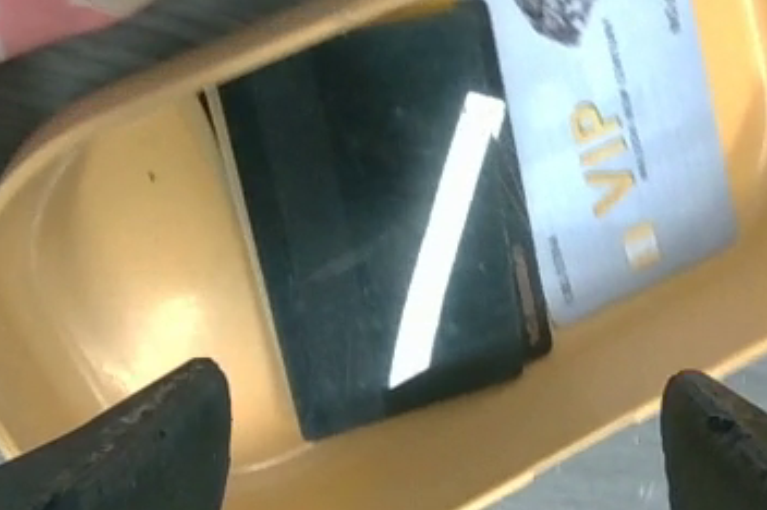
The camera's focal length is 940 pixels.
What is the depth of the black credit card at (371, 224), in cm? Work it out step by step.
Actual span ≈ 5.9 cm
Edge pixels: (257, 254), (521, 186)
Apparent span = √((521 − 257)² + (254 − 186)²) = 273 px
Depth = focal length × actual span ÷ apparent span = 940 × 5.9 ÷ 273 = 20.3 cm
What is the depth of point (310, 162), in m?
0.187
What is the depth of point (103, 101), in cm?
15.8
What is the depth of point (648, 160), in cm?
22.1
